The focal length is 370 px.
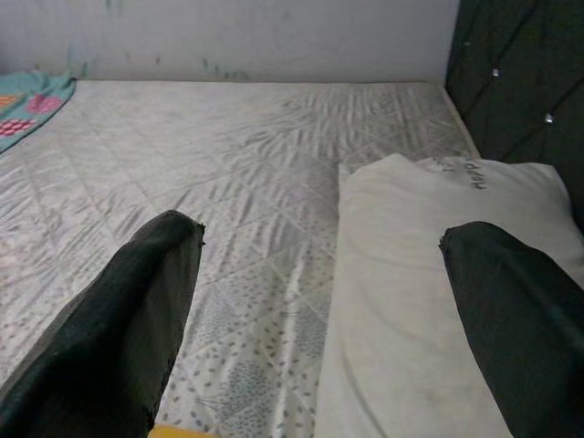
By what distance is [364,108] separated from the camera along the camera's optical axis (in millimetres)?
1070

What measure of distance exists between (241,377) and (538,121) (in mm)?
594

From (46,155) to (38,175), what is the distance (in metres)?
0.104

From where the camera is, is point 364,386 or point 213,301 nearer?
point 364,386

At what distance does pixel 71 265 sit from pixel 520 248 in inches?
27.31

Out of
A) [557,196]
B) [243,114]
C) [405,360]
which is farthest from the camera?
[243,114]

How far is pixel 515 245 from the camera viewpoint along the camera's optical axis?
0.081 meters

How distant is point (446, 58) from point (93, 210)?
1083mm

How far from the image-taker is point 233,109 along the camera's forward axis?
1.123 m

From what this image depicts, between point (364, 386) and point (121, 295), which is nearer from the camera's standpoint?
point (121, 295)

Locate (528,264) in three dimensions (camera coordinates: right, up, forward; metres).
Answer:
(0.048, -0.010, 0.075)

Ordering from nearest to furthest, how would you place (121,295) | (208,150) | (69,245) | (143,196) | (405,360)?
(121,295), (405,360), (69,245), (143,196), (208,150)

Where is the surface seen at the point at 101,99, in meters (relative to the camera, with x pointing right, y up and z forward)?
(-0.636, 0.386, 1.247)

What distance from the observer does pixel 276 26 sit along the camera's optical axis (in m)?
1.210

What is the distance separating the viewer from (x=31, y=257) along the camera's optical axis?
0.650 meters

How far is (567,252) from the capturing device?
387mm

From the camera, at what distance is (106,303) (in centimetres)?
6.1

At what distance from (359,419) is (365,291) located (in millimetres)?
133

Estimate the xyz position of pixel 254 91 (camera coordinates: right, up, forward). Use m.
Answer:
(-0.124, 0.408, 1.230)

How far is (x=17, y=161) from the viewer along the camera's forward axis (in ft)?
3.068

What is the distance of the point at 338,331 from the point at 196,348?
206 millimetres

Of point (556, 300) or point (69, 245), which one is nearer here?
point (556, 300)

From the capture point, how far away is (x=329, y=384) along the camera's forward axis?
36.5 cm
